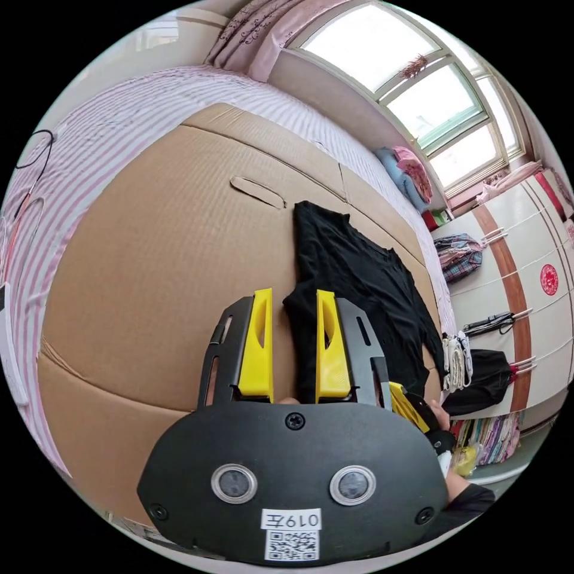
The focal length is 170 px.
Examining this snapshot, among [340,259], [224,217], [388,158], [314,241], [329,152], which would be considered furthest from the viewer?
[388,158]

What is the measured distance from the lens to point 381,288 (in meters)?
0.44

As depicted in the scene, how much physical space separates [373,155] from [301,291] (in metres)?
2.12

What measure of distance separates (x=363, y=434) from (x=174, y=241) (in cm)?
27.9

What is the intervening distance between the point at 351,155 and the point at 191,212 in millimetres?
1202

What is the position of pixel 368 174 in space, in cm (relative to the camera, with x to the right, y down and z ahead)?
(53.2, -77.6, 89.7)

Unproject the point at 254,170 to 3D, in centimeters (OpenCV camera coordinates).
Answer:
(-8.2, -28.7, 33.9)

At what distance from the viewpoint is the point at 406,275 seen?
23.20 inches

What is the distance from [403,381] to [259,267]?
493mm

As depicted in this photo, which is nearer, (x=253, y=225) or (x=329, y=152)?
(x=253, y=225)

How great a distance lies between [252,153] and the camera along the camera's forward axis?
0.35 metres

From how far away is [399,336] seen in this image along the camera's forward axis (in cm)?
41.4

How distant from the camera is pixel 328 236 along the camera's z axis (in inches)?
15.21

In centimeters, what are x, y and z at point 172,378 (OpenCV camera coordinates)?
(-13.9, 10.5, 15.7)

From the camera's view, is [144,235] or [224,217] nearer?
[144,235]

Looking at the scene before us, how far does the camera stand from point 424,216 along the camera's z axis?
7.030ft

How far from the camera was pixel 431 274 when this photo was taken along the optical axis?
1.02 m

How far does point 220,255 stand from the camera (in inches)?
9.42

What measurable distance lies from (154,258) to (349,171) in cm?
84.4

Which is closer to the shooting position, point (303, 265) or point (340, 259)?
point (303, 265)

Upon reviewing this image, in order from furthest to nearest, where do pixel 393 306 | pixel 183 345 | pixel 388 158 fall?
pixel 388 158, pixel 393 306, pixel 183 345

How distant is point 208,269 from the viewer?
0.733 feet

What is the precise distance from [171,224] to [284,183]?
294 millimetres
